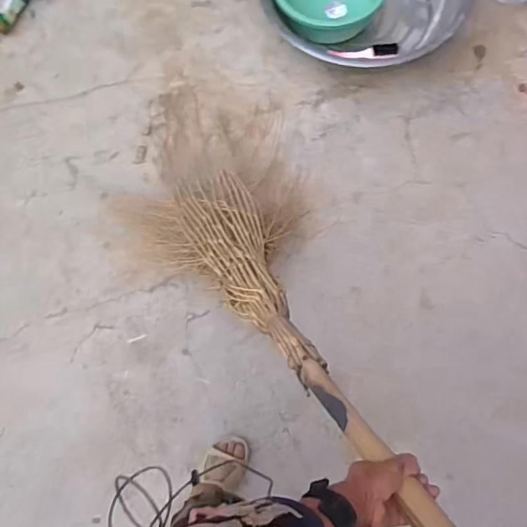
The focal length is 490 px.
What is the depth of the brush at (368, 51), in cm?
156.5
